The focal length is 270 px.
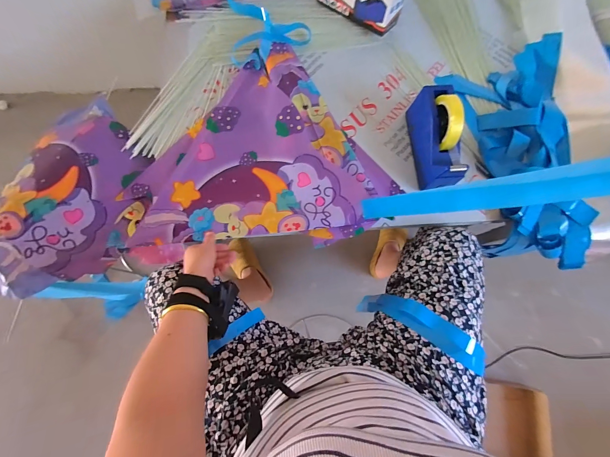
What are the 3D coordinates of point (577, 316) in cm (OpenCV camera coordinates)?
(103.8, 33.5, 104.0)

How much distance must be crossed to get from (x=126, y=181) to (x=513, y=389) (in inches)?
53.46

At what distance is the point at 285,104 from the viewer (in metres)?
0.628

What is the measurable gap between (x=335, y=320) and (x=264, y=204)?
561 mm

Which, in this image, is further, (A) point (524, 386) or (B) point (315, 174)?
(A) point (524, 386)

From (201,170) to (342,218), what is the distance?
1.092 ft

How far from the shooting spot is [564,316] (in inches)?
40.68

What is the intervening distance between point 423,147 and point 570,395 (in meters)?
1.124

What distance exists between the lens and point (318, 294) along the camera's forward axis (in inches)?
41.03

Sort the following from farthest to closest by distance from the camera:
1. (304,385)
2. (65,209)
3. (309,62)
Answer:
(309,62), (65,209), (304,385)

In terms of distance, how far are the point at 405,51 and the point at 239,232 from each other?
0.642 metres

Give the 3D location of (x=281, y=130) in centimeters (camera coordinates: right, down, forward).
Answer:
(-5.3, -22.3, 61.7)

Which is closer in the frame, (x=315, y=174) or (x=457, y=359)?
(x=457, y=359)

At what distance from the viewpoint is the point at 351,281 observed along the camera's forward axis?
1.043 m

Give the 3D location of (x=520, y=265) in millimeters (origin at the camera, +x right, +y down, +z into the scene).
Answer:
(816, 139, 1034)

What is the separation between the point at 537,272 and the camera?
1022 millimetres

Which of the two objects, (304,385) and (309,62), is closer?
(304,385)

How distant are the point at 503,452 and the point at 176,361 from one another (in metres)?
1.153

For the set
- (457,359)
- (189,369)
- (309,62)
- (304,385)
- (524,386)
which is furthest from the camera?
(524,386)

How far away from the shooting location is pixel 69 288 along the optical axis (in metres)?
0.693

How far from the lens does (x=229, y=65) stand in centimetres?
68.9

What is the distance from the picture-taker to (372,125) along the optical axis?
0.658 metres

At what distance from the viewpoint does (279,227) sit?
1.853 ft
